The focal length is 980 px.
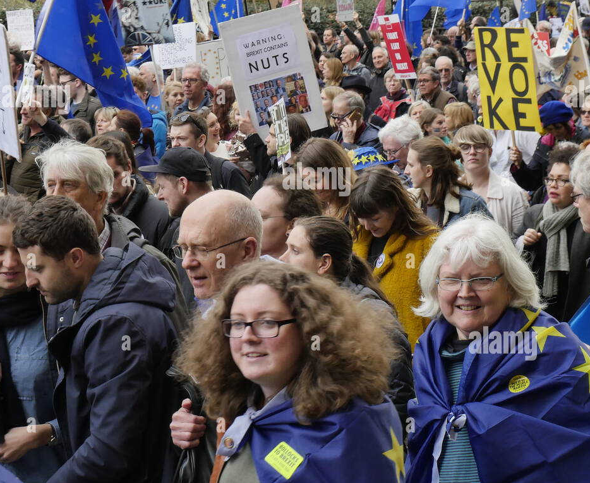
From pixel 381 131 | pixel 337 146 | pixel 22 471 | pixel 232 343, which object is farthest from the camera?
pixel 381 131

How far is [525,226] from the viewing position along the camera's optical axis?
592 centimetres

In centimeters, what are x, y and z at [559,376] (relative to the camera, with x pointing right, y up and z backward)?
(80, -41, -294)

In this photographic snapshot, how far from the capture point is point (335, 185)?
5107 mm

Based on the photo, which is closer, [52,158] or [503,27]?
[52,158]

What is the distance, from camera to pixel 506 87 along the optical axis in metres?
7.26

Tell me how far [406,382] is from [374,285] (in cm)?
54

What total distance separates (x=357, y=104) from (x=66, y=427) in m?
5.10

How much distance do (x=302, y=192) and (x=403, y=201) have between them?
0.48 meters

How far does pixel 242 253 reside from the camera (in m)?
3.56

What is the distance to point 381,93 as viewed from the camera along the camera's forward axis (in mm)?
12368

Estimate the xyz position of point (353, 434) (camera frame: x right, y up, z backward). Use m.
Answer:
(0.15, -0.49, -2.47)

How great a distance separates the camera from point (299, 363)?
260 centimetres

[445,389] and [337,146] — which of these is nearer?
[445,389]

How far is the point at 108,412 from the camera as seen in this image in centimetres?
301

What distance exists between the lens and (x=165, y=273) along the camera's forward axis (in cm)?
363

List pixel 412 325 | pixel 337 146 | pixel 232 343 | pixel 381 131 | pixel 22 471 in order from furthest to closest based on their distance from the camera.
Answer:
pixel 381 131 > pixel 337 146 > pixel 412 325 > pixel 22 471 > pixel 232 343

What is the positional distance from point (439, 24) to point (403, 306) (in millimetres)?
20885

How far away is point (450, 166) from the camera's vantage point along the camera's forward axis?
5393 mm

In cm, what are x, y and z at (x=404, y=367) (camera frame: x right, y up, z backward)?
(38, -44, -337)

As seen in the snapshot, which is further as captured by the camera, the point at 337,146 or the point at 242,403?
the point at 337,146

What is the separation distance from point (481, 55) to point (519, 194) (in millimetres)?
1647

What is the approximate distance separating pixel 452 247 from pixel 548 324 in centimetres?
40
